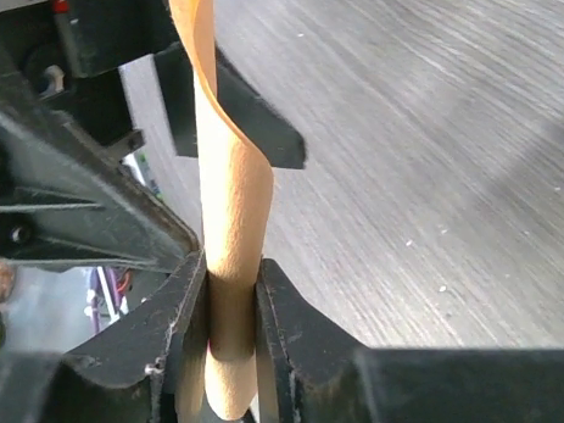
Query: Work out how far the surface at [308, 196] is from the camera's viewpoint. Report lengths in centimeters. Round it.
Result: 39 centimeters
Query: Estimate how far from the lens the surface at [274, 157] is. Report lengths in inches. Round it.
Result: 10 inches
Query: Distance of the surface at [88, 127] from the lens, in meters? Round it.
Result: 0.23 meters
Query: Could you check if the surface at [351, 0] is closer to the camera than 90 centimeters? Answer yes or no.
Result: yes
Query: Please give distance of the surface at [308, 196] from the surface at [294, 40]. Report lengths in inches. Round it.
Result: 5 inches
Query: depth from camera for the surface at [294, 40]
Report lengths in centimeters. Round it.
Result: 44 centimeters
